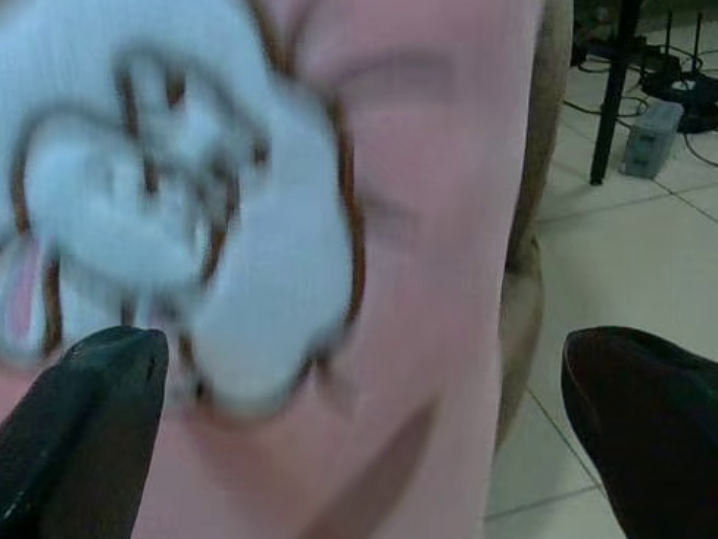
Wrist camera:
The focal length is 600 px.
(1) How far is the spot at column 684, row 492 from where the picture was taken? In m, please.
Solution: 0.075
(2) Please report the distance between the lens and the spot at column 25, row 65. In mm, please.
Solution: 105
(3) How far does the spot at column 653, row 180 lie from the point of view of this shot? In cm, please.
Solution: 107.2
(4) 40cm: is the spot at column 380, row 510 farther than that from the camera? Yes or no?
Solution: no
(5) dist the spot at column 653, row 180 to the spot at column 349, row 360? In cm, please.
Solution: 106.7
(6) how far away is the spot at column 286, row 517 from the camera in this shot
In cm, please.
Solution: 15.9
